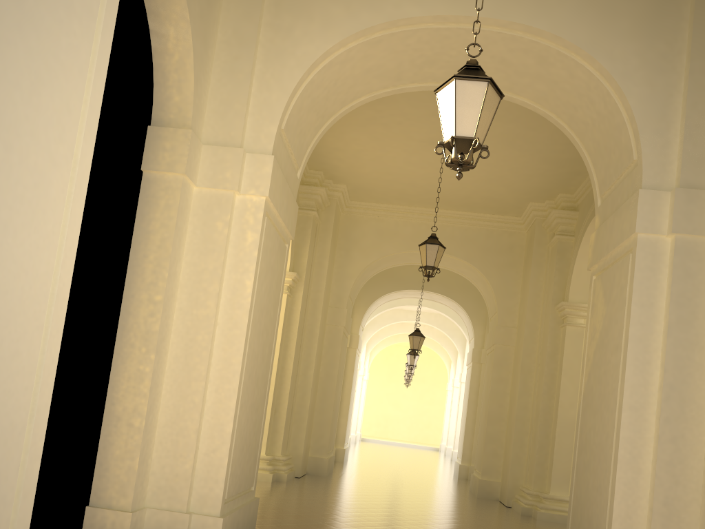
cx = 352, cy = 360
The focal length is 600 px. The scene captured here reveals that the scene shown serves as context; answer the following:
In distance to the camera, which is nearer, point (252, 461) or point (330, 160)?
point (252, 461)

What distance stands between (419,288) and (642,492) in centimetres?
1392

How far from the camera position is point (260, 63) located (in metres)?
6.15

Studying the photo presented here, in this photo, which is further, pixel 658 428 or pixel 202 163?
pixel 202 163

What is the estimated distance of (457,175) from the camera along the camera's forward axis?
14.0 feet

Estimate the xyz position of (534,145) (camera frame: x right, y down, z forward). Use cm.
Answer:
(320, -377, 1058)

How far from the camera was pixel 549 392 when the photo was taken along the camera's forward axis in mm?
12196

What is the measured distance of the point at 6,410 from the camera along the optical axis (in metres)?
2.45

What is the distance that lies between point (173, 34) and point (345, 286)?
30.3 feet

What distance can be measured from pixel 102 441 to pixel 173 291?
153 centimetres

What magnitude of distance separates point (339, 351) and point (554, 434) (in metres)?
5.25

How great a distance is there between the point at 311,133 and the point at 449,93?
10.6 feet

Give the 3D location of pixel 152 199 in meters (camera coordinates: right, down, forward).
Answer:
(-1.88, -1.52, 5.67)

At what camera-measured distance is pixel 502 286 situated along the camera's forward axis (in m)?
14.2

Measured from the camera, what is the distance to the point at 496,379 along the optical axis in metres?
14.0

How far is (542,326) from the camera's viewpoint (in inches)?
507

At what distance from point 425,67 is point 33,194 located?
5.68 m

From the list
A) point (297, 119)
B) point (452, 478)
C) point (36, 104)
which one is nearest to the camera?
point (36, 104)

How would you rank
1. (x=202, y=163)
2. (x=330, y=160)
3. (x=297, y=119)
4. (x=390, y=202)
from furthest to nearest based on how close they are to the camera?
(x=390, y=202)
(x=330, y=160)
(x=297, y=119)
(x=202, y=163)

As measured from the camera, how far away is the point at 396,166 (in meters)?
12.2

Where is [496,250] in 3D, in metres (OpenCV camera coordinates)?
(3.41, -2.62, 14.34)

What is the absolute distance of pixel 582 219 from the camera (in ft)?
39.3

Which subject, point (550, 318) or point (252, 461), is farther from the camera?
point (550, 318)
